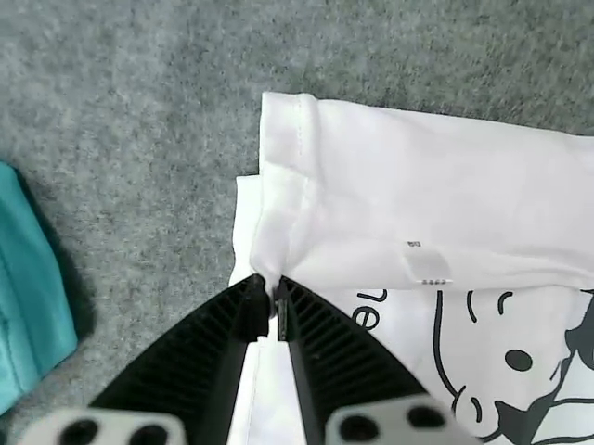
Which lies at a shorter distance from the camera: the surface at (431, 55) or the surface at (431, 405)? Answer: The surface at (431, 405).
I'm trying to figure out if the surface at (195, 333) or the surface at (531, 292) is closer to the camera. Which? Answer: The surface at (195, 333).
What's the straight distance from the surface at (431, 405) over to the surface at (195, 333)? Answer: Around 5.5 centimeters.
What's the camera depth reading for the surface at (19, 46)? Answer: Around 16.4 centimeters.
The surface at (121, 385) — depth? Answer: Around 8.4 centimeters.
